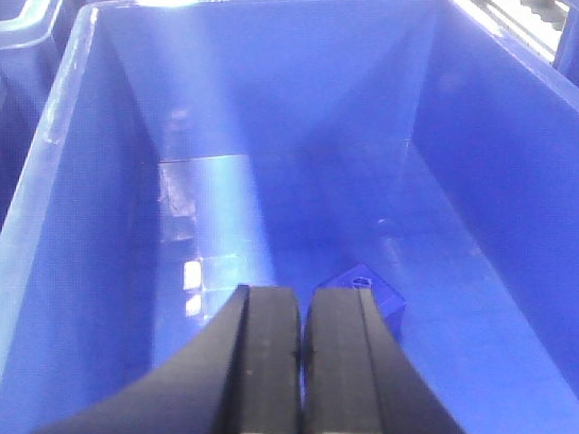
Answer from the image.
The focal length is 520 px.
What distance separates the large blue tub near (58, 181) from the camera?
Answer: 28.7 cm
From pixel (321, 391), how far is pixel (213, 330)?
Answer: 2.6 cm
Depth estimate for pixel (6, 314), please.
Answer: 21.2 cm
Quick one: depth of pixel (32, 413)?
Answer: 21.8 cm
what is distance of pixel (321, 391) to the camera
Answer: 8.3 cm
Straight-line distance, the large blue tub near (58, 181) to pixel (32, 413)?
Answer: 12.2 cm
